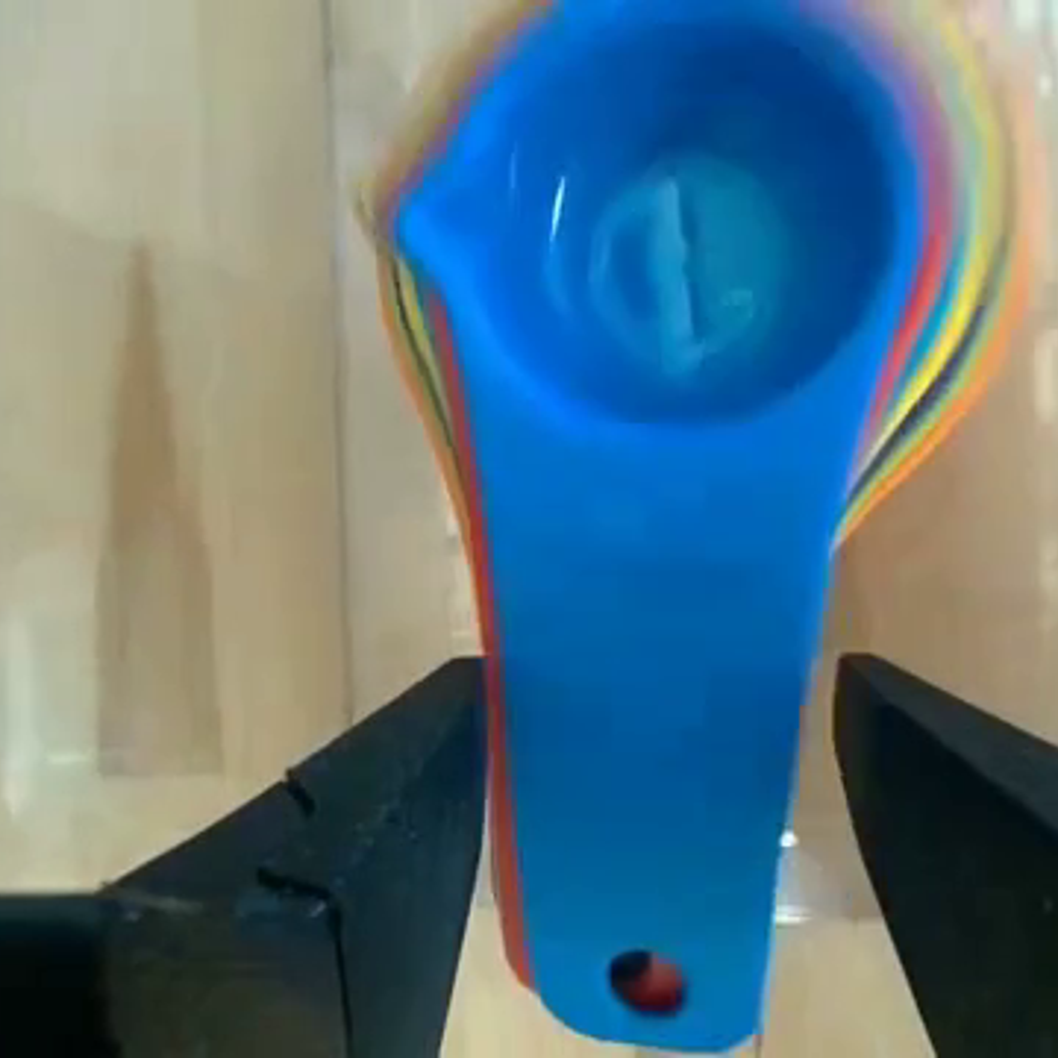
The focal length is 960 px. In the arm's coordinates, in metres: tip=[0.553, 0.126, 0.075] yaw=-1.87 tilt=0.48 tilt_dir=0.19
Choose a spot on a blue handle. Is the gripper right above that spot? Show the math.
Blue handle: at (650, 853)
Spot straight below the gripper: (677, 696)
Error right in the picture ≈ -0.003 m
Error up in the picture ≈ -0.018 m
Picture right, in the arm's axes = (cos(yaw), sin(yaw)) = (cos(-1.87), sin(-1.87)) = (-0.295, -0.956)
Picture up, in the arm's axes = (-sin(yaw), cos(yaw)) = (0.956, -0.295)
Move = error right × picture right + error up × picture up = -0.003 × (-0.295, -0.956) + (-0.018) × (0.956, -0.295) = (-0.016, 0.008) m
Target = tip + move = (0.553, 0.126) + (-0.016, 0.008) = (0.537, 0.134) m
Distance to move = √((-0.016)² + 0.008²) = 0.018 m
Lined up (within 0.02 m)? 0.018 < 0.02, so yes
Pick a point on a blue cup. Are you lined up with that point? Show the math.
Blue cup: at (697, 239)
Spot straight below the gripper: (677, 696)
Error right in the picture ≈ 0.004 m
Error up in the picture ≈ 0.048 m
Picture right, in the arm's axes = (cos(yaw), sin(yaw)) = (cos(-1.87), sin(-1.87)) = (-0.295, -0.956)
Picture up, in the arm's axes = (-sin(yaw), cos(yaw)) = (0.956, -0.295)
Move = error right × picture right + error up × picture up = 0.004 × (-0.295, -0.956) + 0.048 × (0.956, -0.295) = (0.045, -0.018) m
Target = tip + move = (0.553, 0.126) + (0.045, -0.018) = (0.598, 0.108) m
Distance to move = √(0.045² + (-0.018)²) = 0.048 m
Lined up (within 0.02 m)? 0.048 ≥ 0.02, so no
